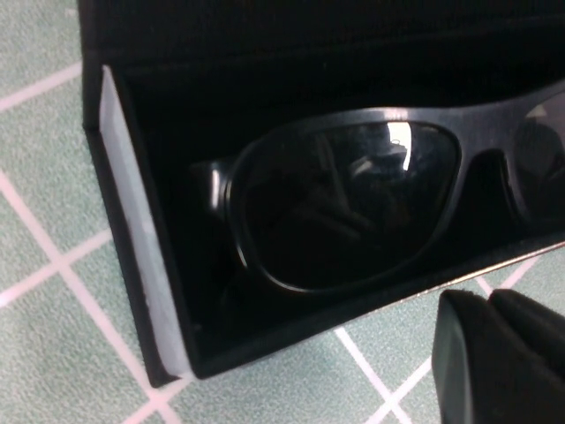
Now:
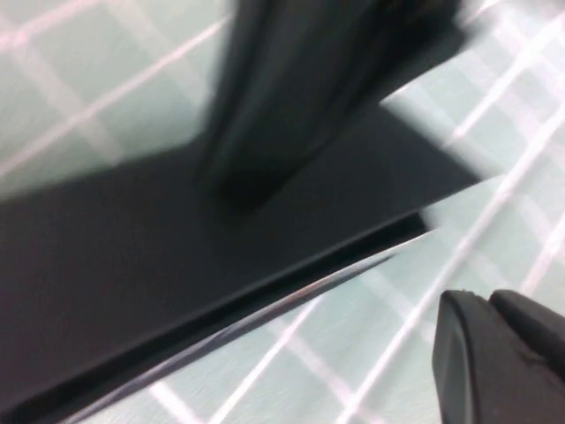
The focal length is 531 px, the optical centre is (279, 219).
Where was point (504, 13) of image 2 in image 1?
out of view
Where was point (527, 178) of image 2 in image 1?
out of view
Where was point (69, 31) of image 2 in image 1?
out of view
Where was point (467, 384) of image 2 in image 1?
on the gripper
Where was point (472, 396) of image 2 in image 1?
on the gripper
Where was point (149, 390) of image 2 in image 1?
[334, 333]
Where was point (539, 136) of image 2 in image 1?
out of view
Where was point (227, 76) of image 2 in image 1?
moved
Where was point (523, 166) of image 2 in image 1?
out of view
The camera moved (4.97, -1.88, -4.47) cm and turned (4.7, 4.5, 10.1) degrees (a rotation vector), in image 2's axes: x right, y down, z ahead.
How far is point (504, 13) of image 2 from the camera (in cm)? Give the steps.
Same point in image 1: out of view, so can't triangulate
Depth ≈ 28.1 cm
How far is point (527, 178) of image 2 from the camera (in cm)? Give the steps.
Same point in image 1: out of view, so can't triangulate
Depth ≈ 25.1 cm
